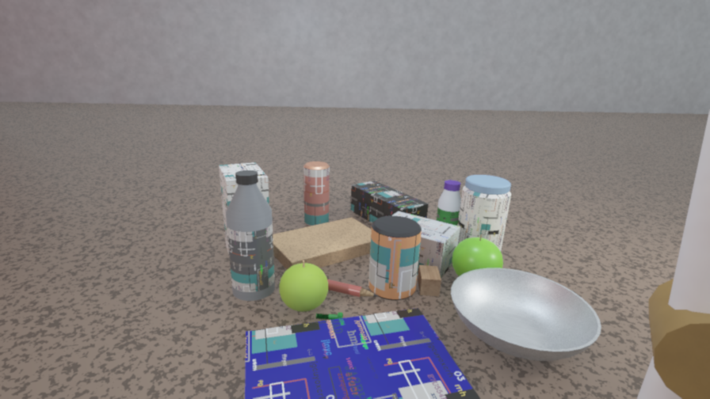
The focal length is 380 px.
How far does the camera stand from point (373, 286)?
22.57 inches

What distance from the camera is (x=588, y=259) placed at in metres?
0.71

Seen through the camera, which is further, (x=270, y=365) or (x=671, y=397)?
(x=270, y=365)

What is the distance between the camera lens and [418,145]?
1692 mm

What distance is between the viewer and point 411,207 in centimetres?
75.9

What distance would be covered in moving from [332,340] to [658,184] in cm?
127.1

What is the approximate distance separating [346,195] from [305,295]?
1.726ft

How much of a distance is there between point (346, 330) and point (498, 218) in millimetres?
345

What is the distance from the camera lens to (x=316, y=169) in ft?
2.49

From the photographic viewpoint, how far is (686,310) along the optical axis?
10.40 inches

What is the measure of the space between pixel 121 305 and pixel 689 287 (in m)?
0.63

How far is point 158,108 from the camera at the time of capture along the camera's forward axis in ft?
8.46

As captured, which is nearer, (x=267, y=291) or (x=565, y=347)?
(x=565, y=347)

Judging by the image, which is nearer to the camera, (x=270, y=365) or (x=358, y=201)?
(x=270, y=365)

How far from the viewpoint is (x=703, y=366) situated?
9.94 inches

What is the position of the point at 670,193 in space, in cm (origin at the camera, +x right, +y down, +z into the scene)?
(94.0, -1.8, 112.9)

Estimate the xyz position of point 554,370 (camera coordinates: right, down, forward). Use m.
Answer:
(0.234, 0.201, 0.446)
